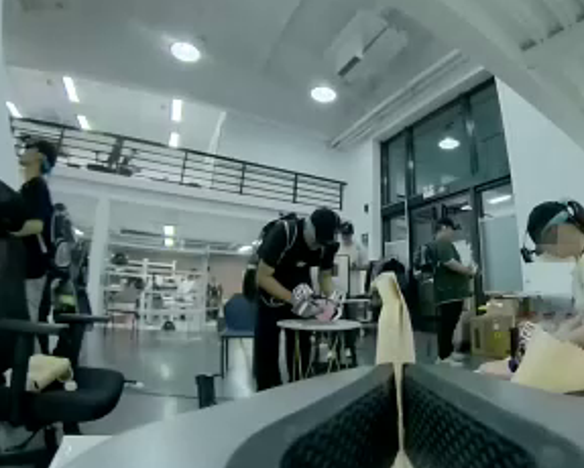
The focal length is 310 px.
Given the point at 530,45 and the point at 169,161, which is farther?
the point at 169,161

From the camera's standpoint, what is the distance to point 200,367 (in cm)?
332.2

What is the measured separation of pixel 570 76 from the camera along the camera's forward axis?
165.0 cm

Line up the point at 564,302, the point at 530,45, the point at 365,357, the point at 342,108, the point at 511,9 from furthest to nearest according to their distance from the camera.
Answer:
1. the point at 342,108
2. the point at 365,357
3. the point at 564,302
4. the point at 530,45
5. the point at 511,9

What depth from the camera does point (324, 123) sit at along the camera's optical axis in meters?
7.568

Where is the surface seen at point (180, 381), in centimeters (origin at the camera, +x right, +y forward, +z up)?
(-105.8, 274.8, -131.7)

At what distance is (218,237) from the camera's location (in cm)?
659.2

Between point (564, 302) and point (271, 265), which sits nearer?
point (271, 265)

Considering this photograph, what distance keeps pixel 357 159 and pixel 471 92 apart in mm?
3156

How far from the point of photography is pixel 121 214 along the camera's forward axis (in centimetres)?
592.7

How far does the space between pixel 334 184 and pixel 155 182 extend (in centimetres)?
389.0

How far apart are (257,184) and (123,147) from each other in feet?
9.409

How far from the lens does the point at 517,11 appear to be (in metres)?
1.287

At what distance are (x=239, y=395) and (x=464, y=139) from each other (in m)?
5.003

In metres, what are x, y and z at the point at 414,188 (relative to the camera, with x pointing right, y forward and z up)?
(2.384, 5.683, 0.913)

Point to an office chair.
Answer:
(60,397)

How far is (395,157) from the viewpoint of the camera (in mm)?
6234

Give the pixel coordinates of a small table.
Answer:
[316,332]

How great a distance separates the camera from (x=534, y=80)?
62.73 inches
